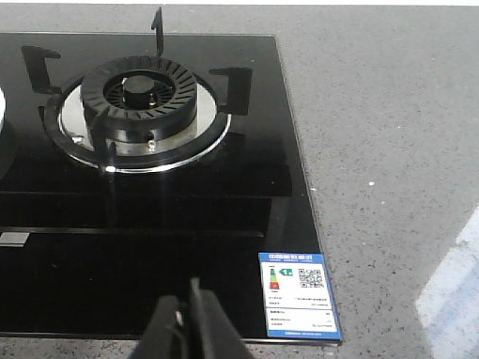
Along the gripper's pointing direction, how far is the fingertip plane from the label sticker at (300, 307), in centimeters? 16.6 cm
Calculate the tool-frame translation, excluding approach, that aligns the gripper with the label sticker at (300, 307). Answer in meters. Right by 0.076 m; down by 0.101 m
